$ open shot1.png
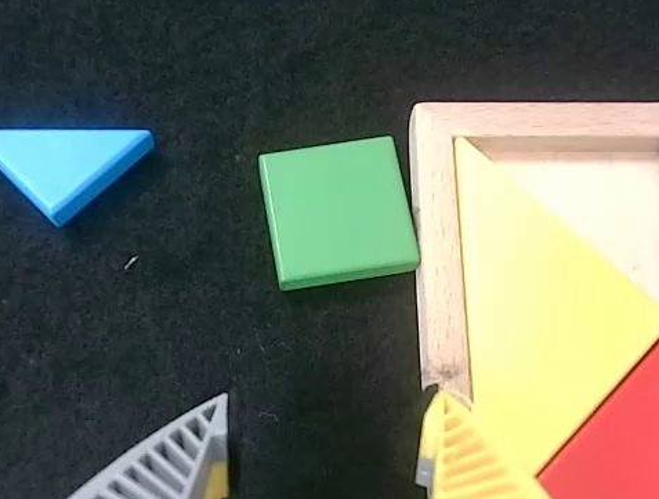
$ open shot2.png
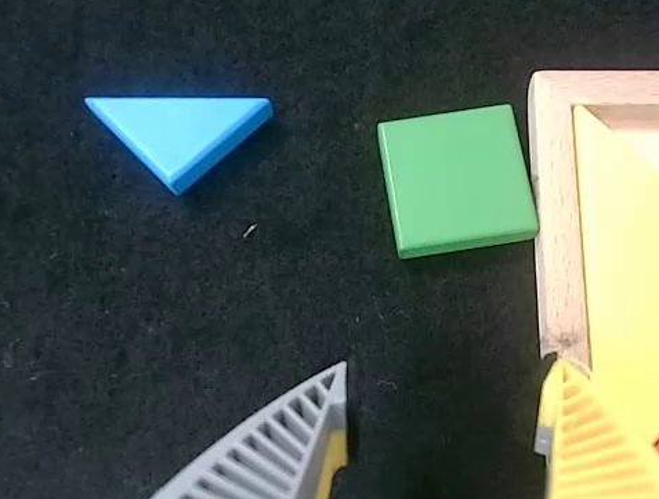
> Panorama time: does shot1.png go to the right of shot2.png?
yes
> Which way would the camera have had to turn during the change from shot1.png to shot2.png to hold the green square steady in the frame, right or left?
right
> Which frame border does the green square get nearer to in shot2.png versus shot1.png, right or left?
right
